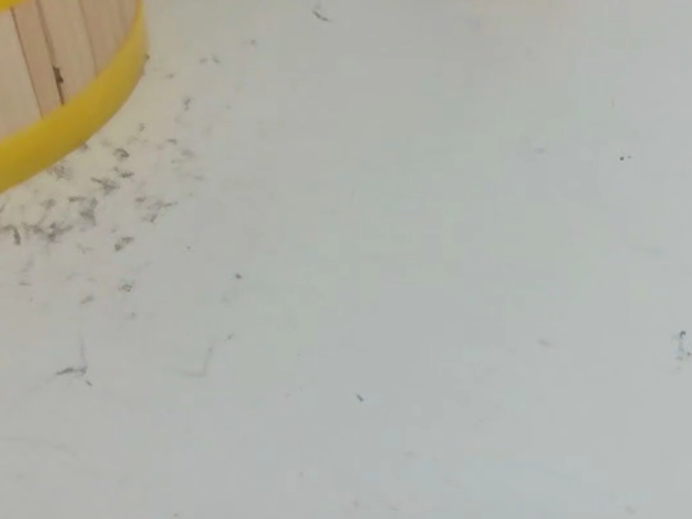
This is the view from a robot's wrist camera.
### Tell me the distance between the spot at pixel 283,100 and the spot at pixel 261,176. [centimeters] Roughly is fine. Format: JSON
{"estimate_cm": 4}

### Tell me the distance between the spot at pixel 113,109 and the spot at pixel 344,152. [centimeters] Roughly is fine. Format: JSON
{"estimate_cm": 8}

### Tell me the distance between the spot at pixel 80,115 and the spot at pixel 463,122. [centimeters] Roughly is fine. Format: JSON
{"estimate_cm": 12}

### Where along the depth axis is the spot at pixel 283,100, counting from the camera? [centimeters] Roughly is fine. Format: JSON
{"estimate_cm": 41}

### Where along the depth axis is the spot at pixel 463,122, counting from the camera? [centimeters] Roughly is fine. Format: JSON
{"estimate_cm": 40}

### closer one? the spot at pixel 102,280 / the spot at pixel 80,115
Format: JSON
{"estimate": "spot at pixel 102,280"}

